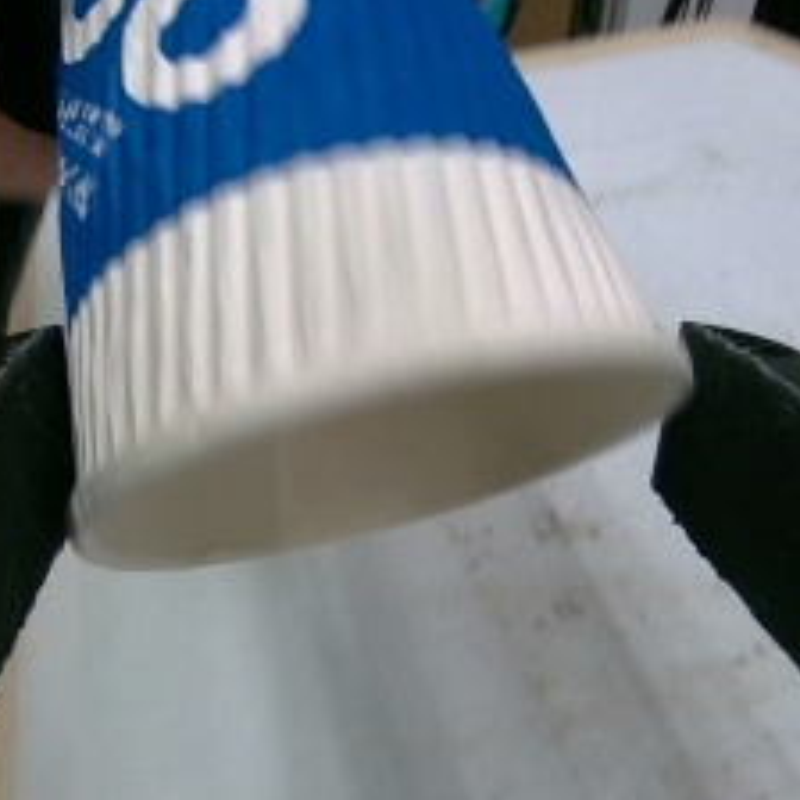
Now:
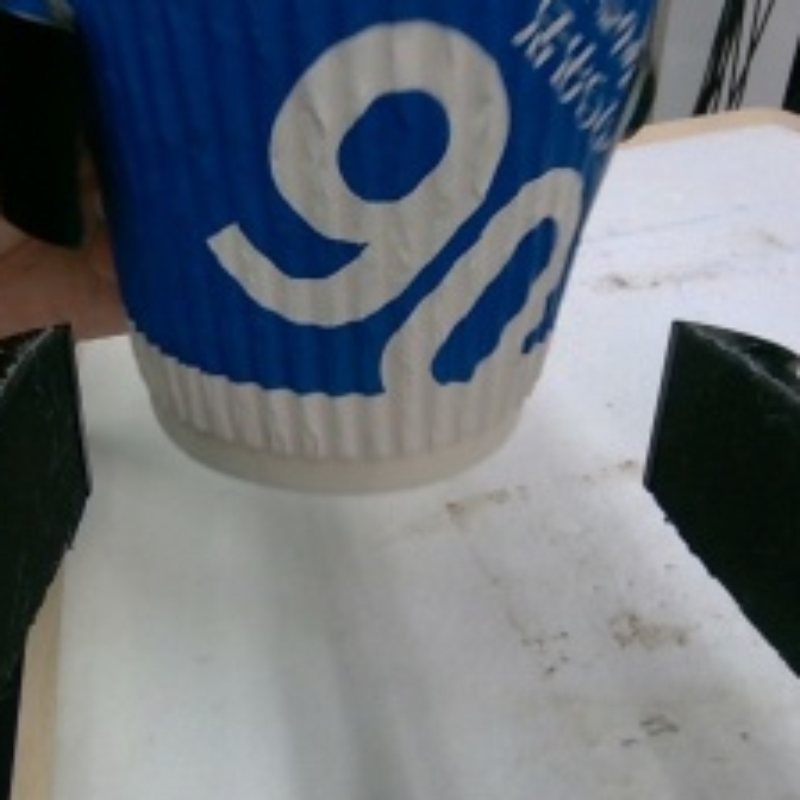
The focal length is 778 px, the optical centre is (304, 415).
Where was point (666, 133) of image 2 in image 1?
[624, 47]
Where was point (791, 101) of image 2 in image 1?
[761, 10]
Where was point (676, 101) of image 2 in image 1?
[647, 5]
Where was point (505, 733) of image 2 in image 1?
[428, 620]
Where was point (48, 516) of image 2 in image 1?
on the gripper
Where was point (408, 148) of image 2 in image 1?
moved
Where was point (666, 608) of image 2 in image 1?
[582, 507]
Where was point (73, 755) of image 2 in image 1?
[31, 649]
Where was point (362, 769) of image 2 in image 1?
[297, 654]
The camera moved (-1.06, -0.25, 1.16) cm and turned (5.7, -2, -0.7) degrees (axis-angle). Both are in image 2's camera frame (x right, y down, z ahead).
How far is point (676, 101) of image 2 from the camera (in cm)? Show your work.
In image 1: (647, 5)
Lens distortion: small
Without the rotation = (647, 5) rotated by (-5.7, 2, 0.7) degrees = (668, 98)
Disparity in x = 668 - 676 = -8 px, too small to triangulate
Estimated depth ≈ 178.3 cm
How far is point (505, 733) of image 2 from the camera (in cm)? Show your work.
In image 1: (428, 620)
Lens distortion: small
Without the rotation = (428, 620) rotated by (-5.7, 2, 0.7) degrees = (457, 709)
Disparity in x = 457 - 505 = -48 px
Pixels from centre = 457 - 304 = 153 px
Depth = (focal length · move right - pixels from centre · move ahead) / disparity = (778 · (-1.06) - 153 · 1.16) / (-48) = (-824.68 - 177.48) / (-48) = -1002.16 / (-48) = 20.9 cm
